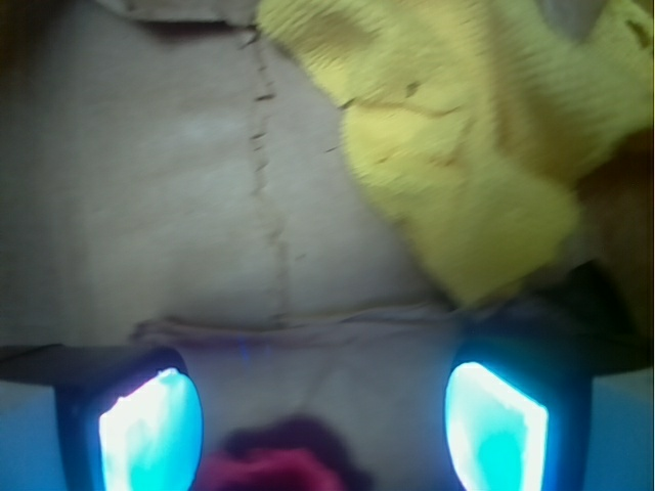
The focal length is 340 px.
the small deep-red crumpled paper wad seen at (274, 466) camera distance: 102 mm
the yellow terry cloth seen at (472, 142) z distance from camera: 83 mm
the spot at (490, 172) z-depth: 80 mm
